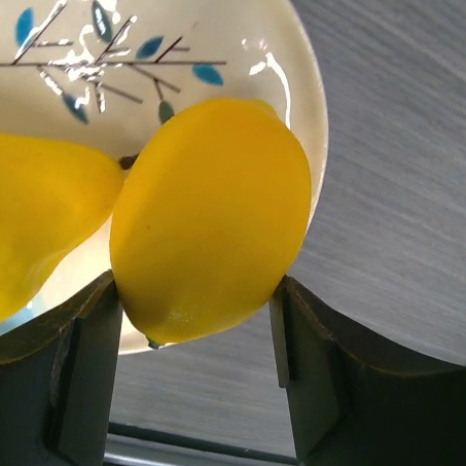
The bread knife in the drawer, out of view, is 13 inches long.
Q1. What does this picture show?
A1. A gripper holds a yellow lemon-like fruit over a cream plate with a leafy branch pattern, with another yellow fruit beside it on a grey surface.

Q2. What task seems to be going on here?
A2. Picking up or placing fruit

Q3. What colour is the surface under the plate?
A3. Grey

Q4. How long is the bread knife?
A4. 13 inches

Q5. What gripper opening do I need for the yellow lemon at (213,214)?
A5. 60mm

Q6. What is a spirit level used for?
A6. It is used to check whether a surface is level or upright.

